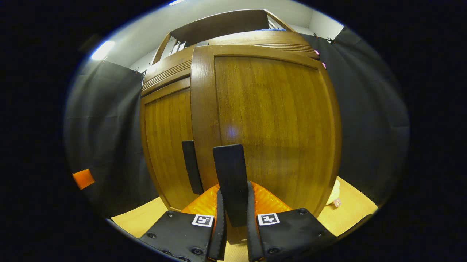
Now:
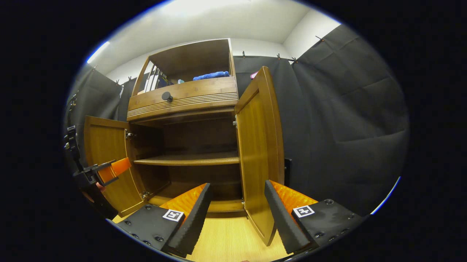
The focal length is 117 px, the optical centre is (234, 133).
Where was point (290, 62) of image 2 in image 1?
[328, 42]
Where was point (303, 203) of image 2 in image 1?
on the gripper
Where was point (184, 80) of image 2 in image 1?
hidden
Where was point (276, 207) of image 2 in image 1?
on the gripper
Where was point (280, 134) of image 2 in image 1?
moved
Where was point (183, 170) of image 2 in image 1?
hidden
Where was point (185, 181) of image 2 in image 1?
hidden
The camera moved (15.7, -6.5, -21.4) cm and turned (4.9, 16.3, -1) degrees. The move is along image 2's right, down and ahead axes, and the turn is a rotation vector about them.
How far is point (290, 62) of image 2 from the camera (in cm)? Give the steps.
Same point in image 1: (328, 42)
Lens distortion: too large to triangulate
Depth ≈ 107.0 cm
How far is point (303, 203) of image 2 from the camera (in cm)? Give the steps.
Same point in image 1: it moves with the camera, so can't triangulate
Depth ≈ 7.2 cm
